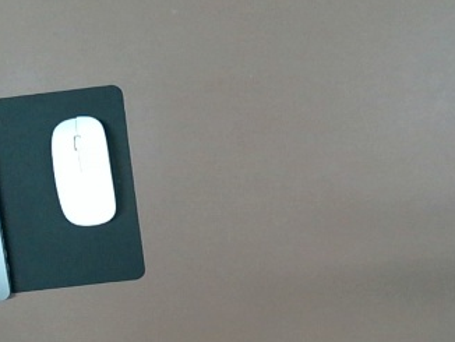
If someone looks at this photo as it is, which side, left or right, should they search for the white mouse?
left
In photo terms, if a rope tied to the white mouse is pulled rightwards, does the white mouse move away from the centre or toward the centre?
toward the centre
